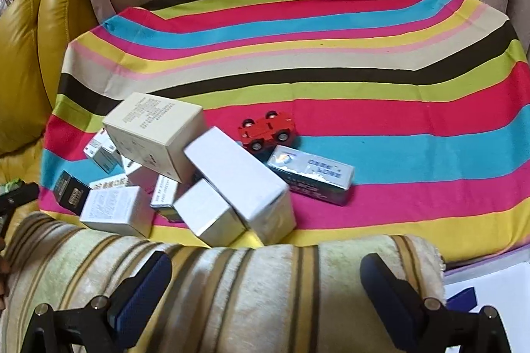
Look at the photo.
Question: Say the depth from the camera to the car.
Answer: about 221 mm

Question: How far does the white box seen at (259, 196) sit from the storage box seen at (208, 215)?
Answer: about 46 mm

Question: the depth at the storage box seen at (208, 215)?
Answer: about 165 mm

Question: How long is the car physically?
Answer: about 53 mm

